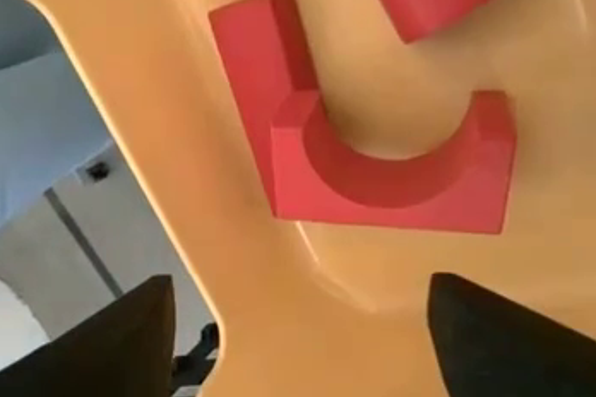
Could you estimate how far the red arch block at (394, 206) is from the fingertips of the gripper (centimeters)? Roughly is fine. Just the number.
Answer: 6
